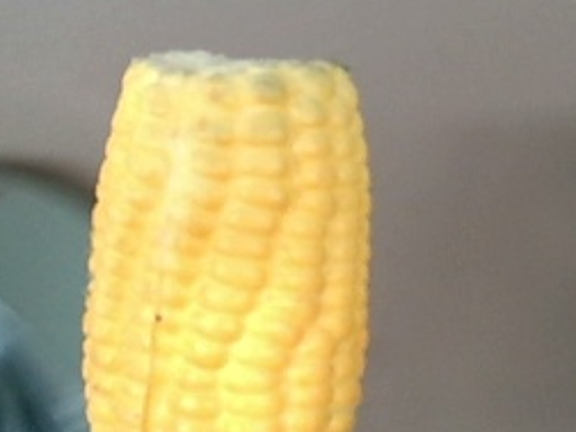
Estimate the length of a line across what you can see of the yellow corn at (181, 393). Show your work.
Real size ≈ 4.4 cm
Edges: (84, 390), (360, 401)
Size in pixels = √((360 - 84)² + (401 - 390)²) = 276 px
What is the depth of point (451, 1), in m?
0.399
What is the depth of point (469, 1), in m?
0.397
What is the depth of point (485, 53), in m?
0.401
